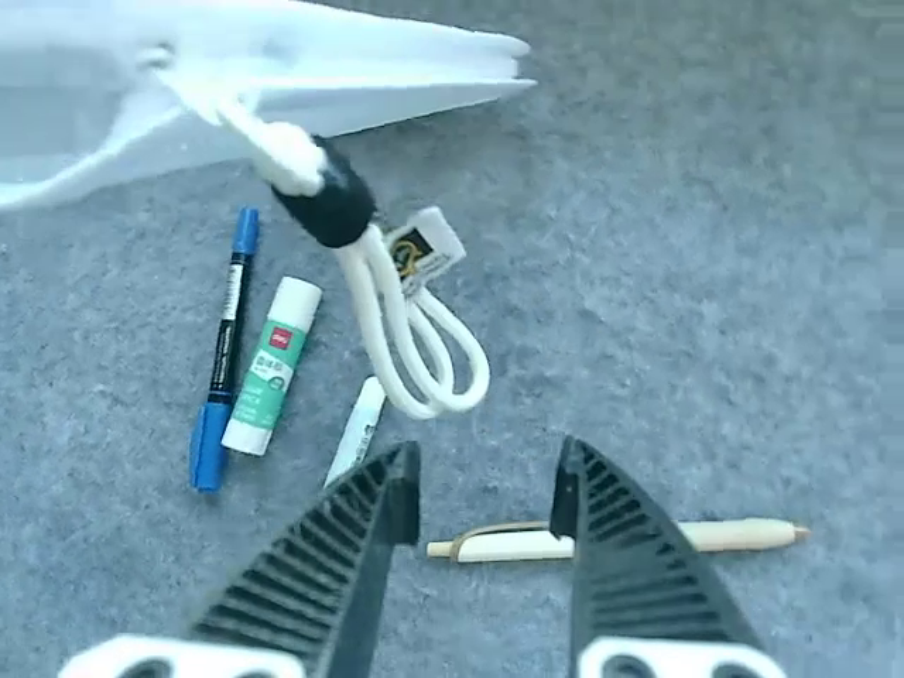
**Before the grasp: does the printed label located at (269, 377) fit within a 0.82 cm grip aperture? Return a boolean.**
false

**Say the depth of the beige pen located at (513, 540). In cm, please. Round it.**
26 cm

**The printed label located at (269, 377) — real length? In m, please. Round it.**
0.05 m

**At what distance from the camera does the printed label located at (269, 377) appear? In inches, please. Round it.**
12 in

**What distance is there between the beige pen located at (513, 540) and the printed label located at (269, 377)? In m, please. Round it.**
0.13 m

